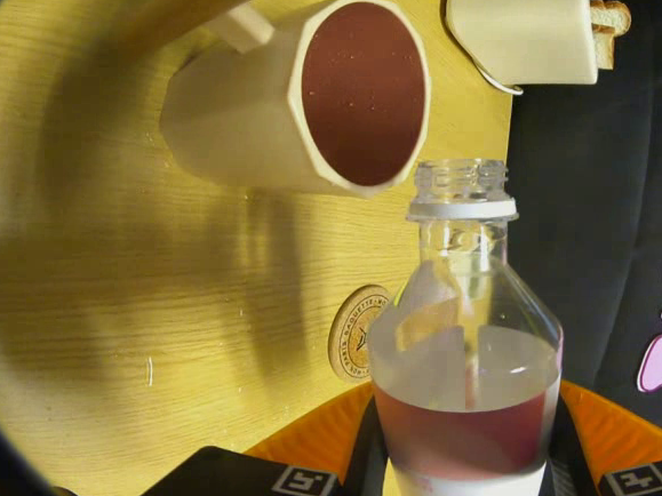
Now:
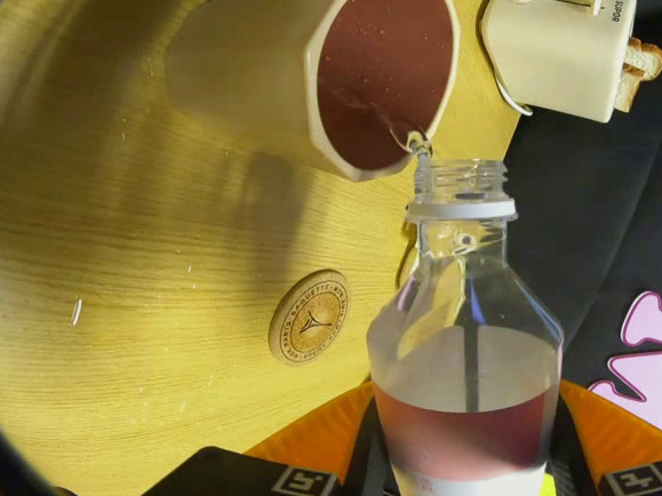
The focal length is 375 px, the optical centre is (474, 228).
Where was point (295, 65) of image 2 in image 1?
[282, 112]
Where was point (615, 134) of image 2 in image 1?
[608, 91]
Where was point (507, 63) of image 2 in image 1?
[482, 51]
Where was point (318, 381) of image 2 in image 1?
hidden
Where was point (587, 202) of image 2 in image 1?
[600, 164]
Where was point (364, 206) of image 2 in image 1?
[385, 218]
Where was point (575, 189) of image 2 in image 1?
[585, 154]
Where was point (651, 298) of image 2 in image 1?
out of view
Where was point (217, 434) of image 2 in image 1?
hidden
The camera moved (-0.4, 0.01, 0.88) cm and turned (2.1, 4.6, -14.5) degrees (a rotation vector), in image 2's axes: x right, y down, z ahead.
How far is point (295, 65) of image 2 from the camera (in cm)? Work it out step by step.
Same point in image 1: (282, 112)
Lens distortion: too large to triangulate
Depth ≈ 6.4 cm
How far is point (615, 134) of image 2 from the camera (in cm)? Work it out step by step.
Same point in image 1: (608, 91)
Lens distortion: too large to triangulate
Depth ≈ 62.4 cm
